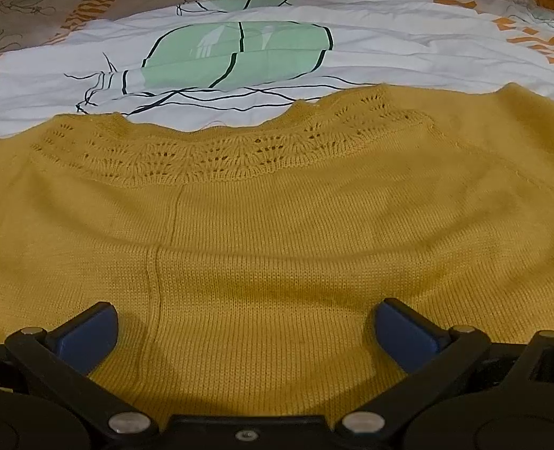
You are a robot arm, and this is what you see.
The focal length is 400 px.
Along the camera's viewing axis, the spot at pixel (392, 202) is 17 cm out.
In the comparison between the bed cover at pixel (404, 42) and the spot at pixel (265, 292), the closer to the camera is the spot at pixel (265, 292).
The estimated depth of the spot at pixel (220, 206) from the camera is 18 cm.
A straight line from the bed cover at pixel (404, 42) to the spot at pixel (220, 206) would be 34 cm long.
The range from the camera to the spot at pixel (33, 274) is 15 cm.
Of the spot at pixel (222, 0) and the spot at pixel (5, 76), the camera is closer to the spot at pixel (5, 76).
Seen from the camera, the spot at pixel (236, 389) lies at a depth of 11 cm.
